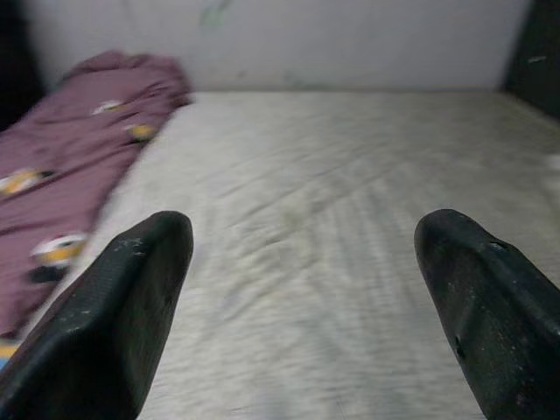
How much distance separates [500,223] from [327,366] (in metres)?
0.47

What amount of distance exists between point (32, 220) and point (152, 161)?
312mm

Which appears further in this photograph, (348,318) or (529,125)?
(529,125)

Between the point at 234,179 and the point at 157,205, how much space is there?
7.15 inches

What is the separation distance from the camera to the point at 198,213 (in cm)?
72.6

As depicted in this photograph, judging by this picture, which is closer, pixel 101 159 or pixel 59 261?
pixel 59 261

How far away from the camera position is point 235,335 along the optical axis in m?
0.49

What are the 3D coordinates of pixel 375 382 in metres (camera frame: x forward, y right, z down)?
(0.436, 0.115, 0.212)

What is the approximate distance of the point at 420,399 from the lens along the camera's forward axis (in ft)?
1.38

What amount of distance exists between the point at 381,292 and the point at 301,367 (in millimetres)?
178

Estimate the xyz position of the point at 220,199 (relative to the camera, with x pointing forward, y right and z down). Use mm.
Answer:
(770, -133, -23)

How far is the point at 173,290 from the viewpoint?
3.60 inches

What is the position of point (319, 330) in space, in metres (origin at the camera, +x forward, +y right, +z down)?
(0.499, 0.053, 0.169)

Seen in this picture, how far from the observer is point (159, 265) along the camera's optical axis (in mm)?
79

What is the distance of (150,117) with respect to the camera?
3.509 feet

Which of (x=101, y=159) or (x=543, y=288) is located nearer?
(x=543, y=288)

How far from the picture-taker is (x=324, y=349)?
0.47m

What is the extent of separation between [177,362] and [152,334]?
1.432 feet

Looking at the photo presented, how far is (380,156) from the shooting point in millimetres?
920

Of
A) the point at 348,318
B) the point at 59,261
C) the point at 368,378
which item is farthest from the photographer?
the point at 59,261

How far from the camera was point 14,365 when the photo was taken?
0.05 metres

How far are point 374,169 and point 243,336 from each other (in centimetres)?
53.8

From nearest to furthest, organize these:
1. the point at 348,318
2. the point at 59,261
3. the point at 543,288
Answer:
the point at 543,288
the point at 348,318
the point at 59,261
